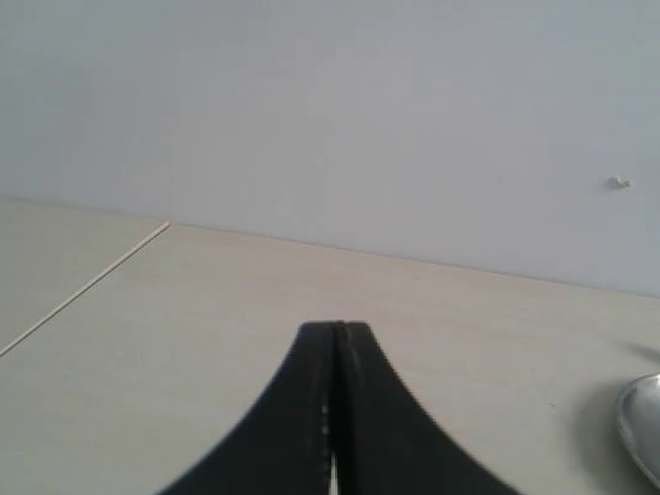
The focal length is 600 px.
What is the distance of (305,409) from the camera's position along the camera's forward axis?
0.085 m

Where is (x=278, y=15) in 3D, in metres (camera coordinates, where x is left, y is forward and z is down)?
(0.053, 0.604, -0.240)

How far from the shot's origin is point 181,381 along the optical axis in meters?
0.478

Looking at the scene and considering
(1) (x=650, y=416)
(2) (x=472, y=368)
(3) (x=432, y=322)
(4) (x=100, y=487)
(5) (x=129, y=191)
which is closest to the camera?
(4) (x=100, y=487)

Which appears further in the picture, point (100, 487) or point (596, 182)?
point (596, 182)

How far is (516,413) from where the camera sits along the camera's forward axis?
47.2cm

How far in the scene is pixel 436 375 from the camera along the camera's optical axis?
0.509 metres

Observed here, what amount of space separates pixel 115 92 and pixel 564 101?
1.616ft

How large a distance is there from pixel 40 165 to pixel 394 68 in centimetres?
46.6

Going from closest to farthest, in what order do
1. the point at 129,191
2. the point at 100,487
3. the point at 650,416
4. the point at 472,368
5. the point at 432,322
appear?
the point at 100,487, the point at 650,416, the point at 472,368, the point at 432,322, the point at 129,191

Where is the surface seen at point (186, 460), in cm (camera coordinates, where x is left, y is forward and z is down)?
(9.4, 40.6, 13.9)

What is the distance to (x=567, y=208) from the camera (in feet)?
2.087

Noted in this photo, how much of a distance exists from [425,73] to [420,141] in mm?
73

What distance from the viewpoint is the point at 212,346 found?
0.524 meters

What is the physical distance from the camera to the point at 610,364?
0.540m

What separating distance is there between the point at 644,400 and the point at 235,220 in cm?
46.8

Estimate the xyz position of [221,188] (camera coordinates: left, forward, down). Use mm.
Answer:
(131, 717, -71)

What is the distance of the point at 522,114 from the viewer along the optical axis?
1.965 feet

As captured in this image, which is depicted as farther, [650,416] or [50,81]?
[50,81]

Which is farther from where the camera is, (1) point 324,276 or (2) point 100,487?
(1) point 324,276

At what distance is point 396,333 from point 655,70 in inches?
13.59

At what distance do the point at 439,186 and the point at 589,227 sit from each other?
0.163 m

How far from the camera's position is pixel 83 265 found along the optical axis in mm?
641
